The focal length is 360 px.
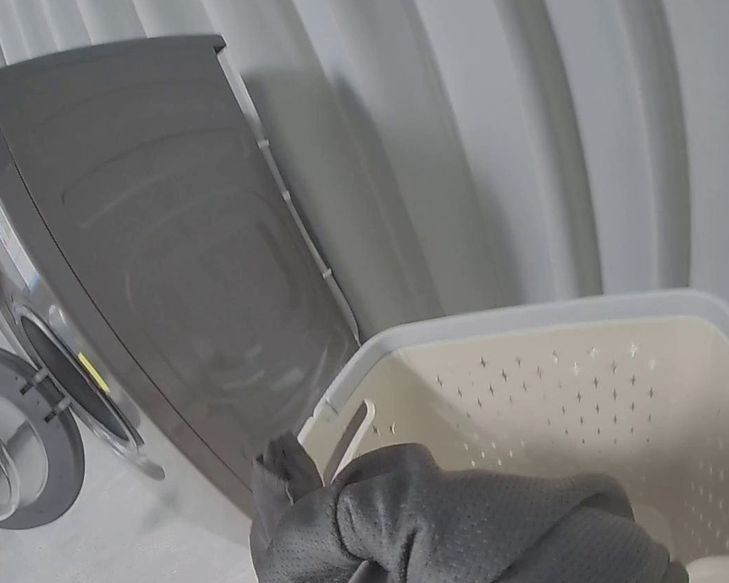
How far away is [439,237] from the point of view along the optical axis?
706mm

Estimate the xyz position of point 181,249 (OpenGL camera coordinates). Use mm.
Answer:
(-238, 59, -457)

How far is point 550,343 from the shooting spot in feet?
1.113

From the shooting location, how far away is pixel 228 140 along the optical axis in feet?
1.804

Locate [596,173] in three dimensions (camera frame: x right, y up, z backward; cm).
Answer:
(39.3, 22.0, -54.3)

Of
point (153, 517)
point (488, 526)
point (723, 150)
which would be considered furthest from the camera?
point (153, 517)

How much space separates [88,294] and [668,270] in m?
0.873

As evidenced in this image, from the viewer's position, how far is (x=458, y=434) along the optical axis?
445mm

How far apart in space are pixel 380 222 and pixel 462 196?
187 mm

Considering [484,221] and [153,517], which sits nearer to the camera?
[484,221]

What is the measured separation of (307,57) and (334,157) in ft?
0.710

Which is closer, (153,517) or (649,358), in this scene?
(649,358)

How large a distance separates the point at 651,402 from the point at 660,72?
0.503 meters

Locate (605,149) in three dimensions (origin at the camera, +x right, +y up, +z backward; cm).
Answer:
(39.2, 25.5, -51.6)

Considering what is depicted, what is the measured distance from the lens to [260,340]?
0.534 metres

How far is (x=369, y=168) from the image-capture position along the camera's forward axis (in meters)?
0.725

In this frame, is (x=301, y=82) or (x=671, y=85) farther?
(x=301, y=82)

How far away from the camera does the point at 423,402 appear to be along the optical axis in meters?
0.437

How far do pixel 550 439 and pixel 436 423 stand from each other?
0.494 ft

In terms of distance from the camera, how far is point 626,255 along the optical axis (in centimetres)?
56.8

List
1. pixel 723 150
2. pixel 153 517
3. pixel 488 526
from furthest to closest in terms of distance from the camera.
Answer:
1. pixel 153 517
2. pixel 723 150
3. pixel 488 526

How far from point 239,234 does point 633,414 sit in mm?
577

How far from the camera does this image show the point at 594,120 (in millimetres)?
506
